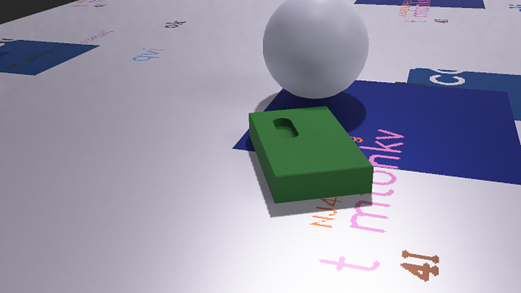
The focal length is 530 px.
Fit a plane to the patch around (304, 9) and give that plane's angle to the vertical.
53 degrees
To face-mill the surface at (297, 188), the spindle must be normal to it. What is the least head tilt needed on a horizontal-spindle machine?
0 degrees
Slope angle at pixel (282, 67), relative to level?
78 degrees
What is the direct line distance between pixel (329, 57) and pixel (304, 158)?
3.5 inches
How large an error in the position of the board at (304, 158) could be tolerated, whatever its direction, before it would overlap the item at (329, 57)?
0.9 inches
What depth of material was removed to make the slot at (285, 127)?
0.2 inches
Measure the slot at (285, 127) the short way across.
0.4 inches
